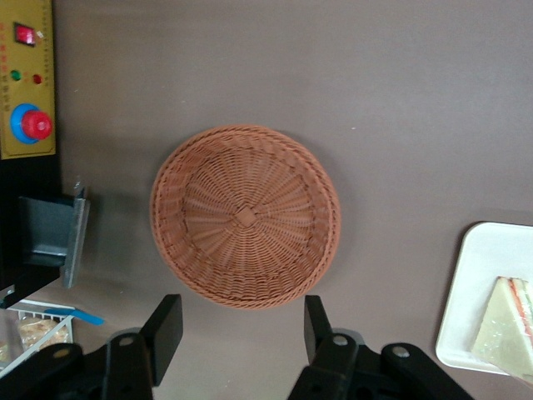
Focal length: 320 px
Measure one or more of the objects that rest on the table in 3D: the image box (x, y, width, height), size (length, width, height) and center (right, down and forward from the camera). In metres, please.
- round wicker basket: [151, 125, 190, 183]; [0.284, 0.281, 0.061]; [-0.034, 0.029, 0.513] m

